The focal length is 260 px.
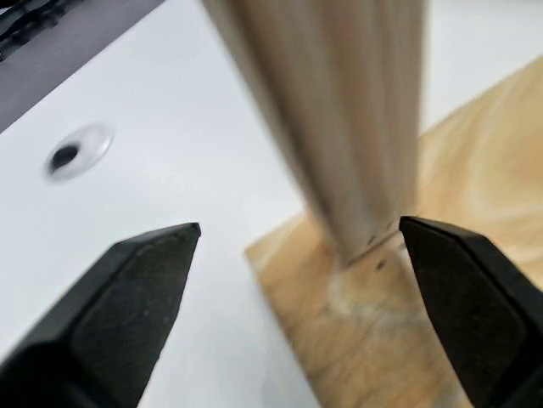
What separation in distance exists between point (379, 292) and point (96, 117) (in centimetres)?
30.9

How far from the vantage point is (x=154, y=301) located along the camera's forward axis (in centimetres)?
6.9

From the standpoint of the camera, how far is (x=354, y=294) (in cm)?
11.6

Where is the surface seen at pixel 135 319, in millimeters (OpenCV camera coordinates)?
(-35, 24, 62)

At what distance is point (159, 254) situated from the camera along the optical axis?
7.2 centimetres

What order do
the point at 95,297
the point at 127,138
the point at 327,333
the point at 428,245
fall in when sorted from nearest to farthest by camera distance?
the point at 95,297
the point at 428,245
the point at 327,333
the point at 127,138

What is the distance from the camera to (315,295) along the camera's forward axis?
12.1cm

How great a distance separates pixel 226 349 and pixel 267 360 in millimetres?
22

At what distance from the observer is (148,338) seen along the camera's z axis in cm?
6.6

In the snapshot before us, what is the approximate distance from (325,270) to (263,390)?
0.059 meters

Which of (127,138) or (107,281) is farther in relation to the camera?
(127,138)

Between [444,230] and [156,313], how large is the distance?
84mm

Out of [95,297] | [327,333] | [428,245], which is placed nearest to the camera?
[95,297]

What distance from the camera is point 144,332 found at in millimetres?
65

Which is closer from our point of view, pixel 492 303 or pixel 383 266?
pixel 492 303

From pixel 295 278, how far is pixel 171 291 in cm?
6.5

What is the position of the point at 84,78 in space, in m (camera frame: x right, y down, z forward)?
(-0.239, -0.170, 0.314)

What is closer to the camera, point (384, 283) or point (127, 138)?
point (384, 283)

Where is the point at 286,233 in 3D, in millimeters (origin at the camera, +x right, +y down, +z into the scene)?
(4, 9, 144)

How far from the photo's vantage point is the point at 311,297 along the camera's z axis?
12.2 centimetres

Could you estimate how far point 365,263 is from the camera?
121mm

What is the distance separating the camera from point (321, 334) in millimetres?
112
